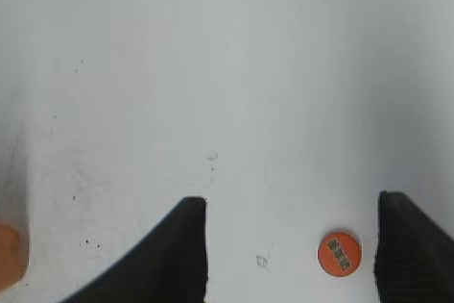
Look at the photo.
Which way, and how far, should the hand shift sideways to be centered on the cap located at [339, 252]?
right by 3cm
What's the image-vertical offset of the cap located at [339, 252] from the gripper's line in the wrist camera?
down by 13cm
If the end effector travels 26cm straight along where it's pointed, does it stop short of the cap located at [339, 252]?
no
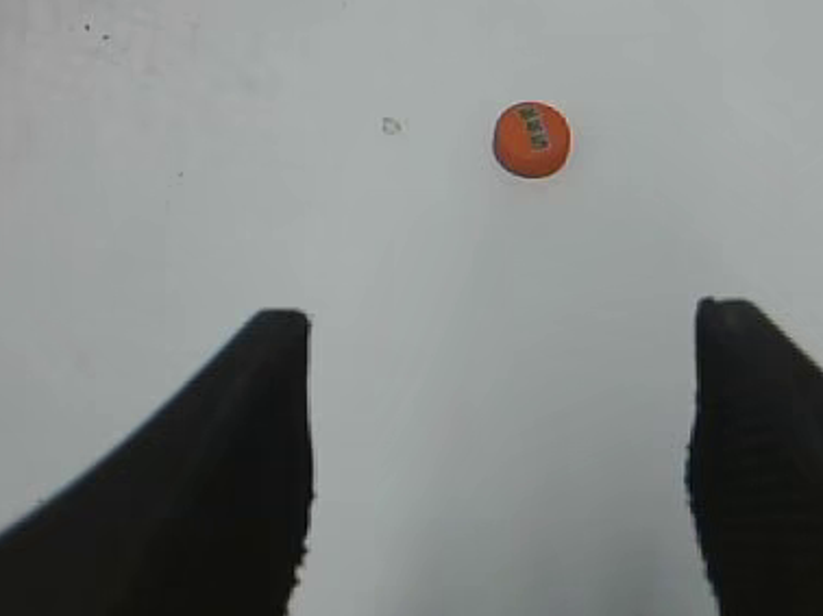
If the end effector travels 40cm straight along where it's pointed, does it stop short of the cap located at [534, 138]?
no
